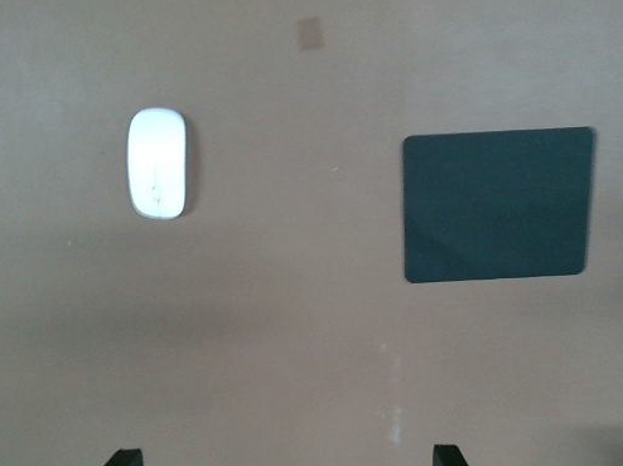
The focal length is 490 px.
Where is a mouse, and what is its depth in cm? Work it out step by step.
Position in the image: (157, 136)
Endpoints: (157, 107), (157, 218)
Apparent size = 218 - 107 = 111 px
Real size ~ 11.4 cm
Distance from the camera = focal length * real size / apparent size = 490 * 11.4 / 111 = 50.3 cm
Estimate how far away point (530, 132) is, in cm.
51.0
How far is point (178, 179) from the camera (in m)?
0.51
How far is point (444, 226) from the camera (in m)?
0.54
